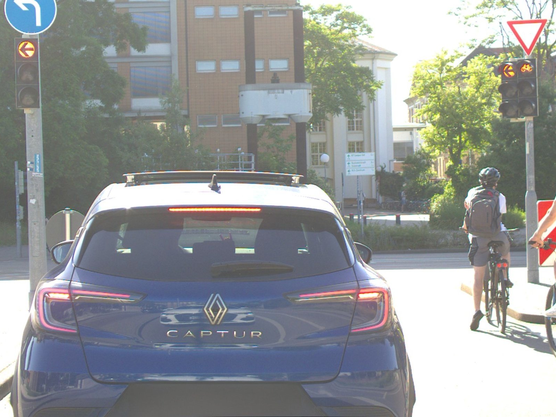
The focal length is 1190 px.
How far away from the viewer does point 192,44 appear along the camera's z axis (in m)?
79.2

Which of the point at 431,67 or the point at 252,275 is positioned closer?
the point at 252,275

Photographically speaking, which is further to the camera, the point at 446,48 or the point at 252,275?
the point at 446,48

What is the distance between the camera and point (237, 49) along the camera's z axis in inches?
3127

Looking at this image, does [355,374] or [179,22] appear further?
[179,22]

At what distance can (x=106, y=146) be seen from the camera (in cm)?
5491

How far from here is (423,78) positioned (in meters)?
79.4

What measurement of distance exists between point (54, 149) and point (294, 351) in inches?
2265

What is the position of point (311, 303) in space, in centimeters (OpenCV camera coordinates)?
(14, 39, 495)

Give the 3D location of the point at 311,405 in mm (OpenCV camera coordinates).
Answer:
(139, 800, 4870)

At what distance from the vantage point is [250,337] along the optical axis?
4.87 metres

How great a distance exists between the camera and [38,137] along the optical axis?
54373 mm

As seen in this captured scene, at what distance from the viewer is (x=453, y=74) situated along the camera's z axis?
79.0 meters

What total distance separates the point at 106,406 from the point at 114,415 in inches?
2.0

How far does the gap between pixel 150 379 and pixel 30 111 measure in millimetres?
49047

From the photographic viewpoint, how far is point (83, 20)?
182 ft

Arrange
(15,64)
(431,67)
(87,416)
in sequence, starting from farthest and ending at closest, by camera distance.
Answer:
(431,67) > (15,64) > (87,416)

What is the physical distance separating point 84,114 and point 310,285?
160 ft

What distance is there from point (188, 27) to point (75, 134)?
1118 inches

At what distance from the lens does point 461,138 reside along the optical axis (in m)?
77.1

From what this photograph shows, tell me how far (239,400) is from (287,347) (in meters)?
0.31

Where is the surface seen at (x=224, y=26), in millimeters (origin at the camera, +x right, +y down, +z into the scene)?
(-3593, -12046, 79390)

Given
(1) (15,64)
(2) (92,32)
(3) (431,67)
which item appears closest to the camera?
(1) (15,64)
